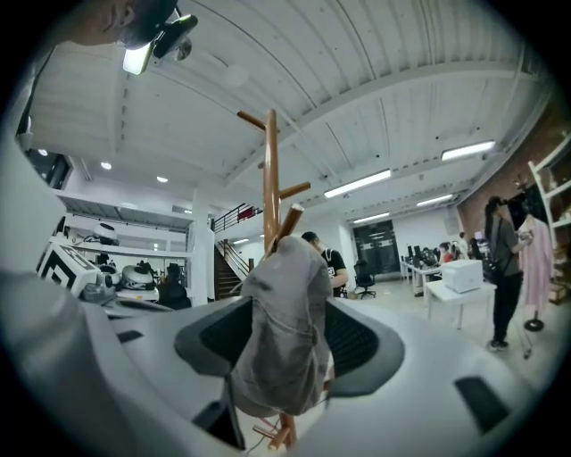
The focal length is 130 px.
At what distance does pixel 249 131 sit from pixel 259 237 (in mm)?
4761

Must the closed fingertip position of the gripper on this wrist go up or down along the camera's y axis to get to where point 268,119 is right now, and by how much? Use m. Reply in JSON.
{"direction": "up", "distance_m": 0.342}

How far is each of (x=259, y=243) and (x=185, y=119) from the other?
5142mm

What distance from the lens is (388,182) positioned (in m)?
2.63

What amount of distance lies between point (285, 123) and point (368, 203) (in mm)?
3575

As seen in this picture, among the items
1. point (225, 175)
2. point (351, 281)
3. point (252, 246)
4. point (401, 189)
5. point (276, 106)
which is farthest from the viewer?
point (252, 246)

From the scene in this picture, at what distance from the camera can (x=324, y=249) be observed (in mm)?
1324

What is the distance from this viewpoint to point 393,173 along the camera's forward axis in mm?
2292

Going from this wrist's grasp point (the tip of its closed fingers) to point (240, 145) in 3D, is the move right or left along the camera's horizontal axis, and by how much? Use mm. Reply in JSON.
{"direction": "left", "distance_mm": 634}

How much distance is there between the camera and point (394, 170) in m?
2.24

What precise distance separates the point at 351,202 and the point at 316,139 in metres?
2.60

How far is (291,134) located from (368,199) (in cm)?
322.4

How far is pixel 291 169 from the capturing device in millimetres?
2264

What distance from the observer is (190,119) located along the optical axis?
1.09 m

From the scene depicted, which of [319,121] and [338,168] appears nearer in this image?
[319,121]

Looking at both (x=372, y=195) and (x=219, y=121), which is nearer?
(x=219, y=121)

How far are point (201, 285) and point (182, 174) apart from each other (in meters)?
1.72

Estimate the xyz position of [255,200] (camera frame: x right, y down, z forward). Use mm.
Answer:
(-686, -620, 2907)

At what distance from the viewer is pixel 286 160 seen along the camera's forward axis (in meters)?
2.04

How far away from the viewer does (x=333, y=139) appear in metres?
1.64

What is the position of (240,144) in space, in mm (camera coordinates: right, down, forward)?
(-633, -1157, 1622)

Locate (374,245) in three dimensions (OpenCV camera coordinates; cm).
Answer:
(344.7, 69.0, 473.9)

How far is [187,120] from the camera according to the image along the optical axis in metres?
1.09

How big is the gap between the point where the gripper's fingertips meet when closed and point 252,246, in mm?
6192

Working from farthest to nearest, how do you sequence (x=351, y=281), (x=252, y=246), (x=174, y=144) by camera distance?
(x=252, y=246) → (x=351, y=281) → (x=174, y=144)

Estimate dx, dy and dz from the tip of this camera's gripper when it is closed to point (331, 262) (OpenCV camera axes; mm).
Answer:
(422, 266, 1085)

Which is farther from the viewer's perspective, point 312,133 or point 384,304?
point 384,304
